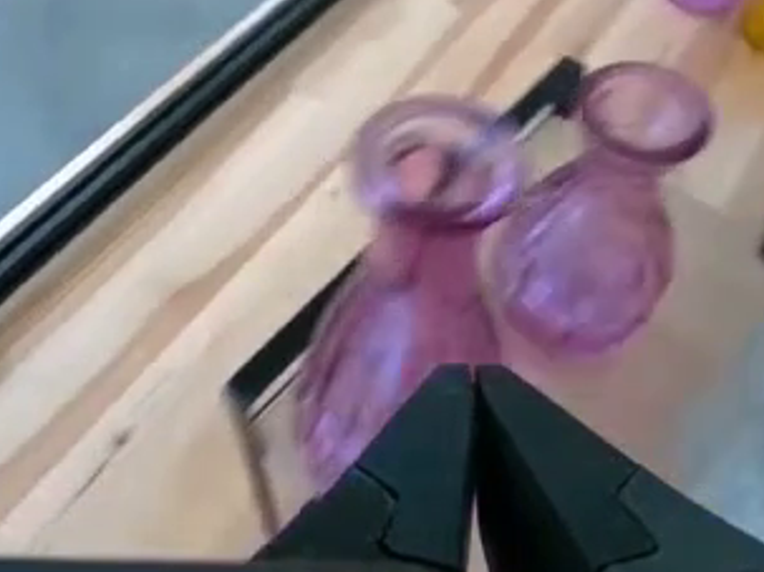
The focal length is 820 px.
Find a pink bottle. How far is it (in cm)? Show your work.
Location: (583, 248)
Opposite edges: (537, 343), (685, 77)
Size in pixels = sqrt((685 - 537)^2 + (343 - 77)^2) = 304 px
Actual size: about 9.6 cm
Distance = focal length * actual size / size in pixels = 820 * 9.6 / 304 = 25.9 cm
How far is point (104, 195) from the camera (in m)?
0.50
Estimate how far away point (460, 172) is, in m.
0.16
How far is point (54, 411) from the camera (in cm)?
42.8
